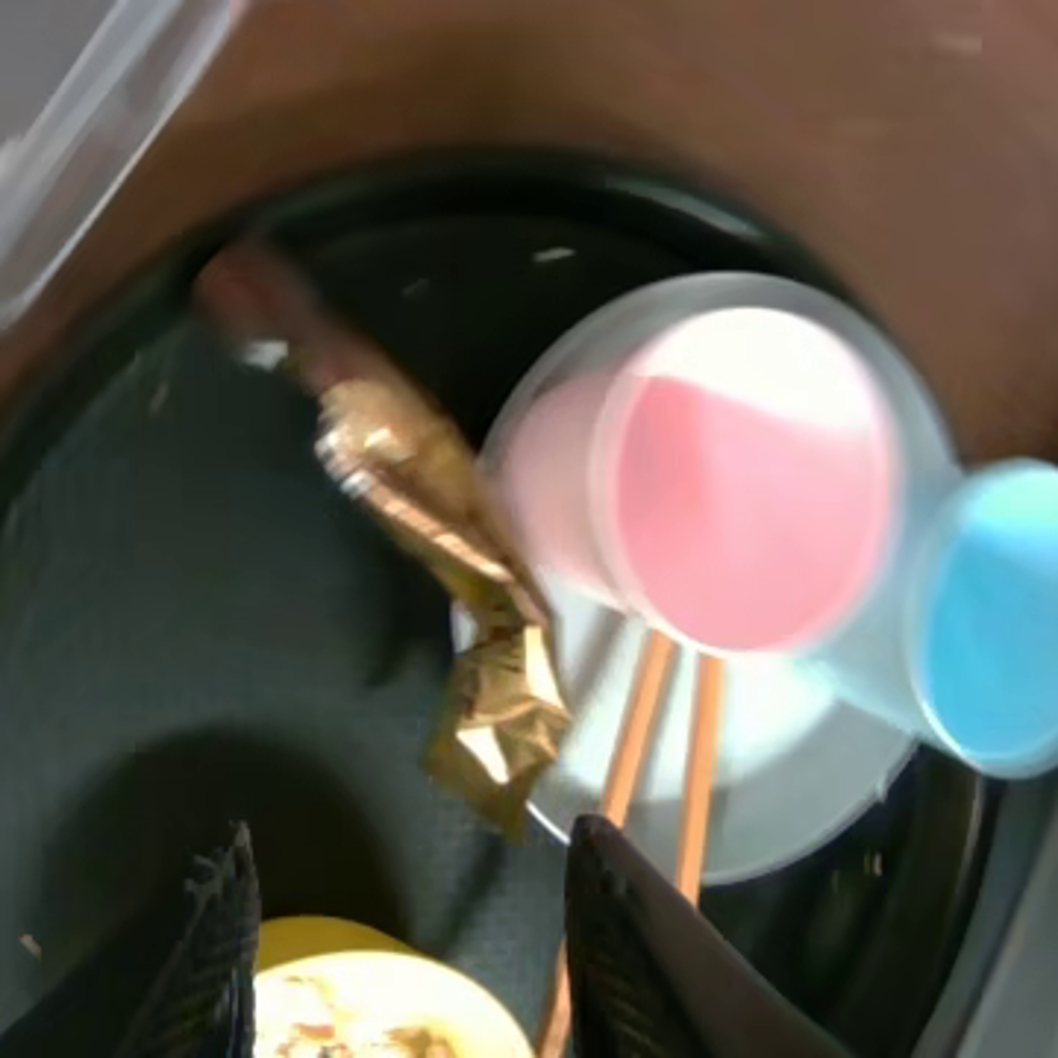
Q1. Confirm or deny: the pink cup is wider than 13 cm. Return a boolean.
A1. False

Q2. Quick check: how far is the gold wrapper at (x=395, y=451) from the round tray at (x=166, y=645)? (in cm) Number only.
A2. 8.2

